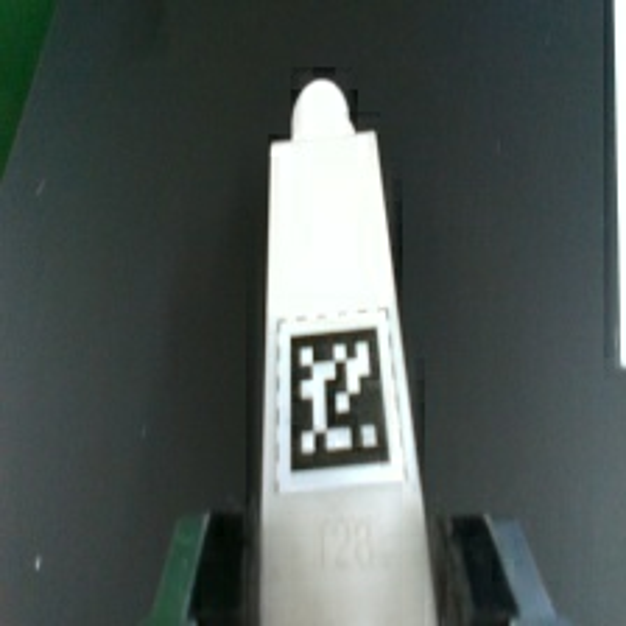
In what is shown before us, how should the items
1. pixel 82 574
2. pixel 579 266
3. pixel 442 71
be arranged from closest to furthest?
pixel 82 574, pixel 579 266, pixel 442 71

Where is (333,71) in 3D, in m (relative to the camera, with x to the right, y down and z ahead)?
(0.007, -0.060, 0.200)

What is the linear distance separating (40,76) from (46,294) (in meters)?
0.063

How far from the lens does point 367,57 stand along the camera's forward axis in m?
0.201

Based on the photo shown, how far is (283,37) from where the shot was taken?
8.02 inches

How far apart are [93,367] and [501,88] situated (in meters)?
0.184

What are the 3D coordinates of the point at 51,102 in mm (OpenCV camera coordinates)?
(-119, -52, 198)

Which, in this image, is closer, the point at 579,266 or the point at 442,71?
the point at 579,266

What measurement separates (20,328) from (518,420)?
0.640 ft

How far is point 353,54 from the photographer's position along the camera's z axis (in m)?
0.201

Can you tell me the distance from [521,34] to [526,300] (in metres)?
0.074

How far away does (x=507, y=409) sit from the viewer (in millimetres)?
167

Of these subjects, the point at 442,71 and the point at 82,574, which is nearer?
the point at 82,574

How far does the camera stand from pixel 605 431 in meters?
0.165

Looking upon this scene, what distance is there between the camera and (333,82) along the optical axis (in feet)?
0.652

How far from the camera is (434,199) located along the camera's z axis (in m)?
0.185

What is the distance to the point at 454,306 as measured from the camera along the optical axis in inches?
6.92

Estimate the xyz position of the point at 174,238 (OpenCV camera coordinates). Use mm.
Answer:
(-59, -16, 184)

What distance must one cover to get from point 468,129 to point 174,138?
128 mm

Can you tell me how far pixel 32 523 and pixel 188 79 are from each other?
0.389ft

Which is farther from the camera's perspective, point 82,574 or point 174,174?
point 174,174

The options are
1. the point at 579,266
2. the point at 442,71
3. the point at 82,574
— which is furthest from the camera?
the point at 442,71

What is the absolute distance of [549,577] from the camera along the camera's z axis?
15.5 centimetres
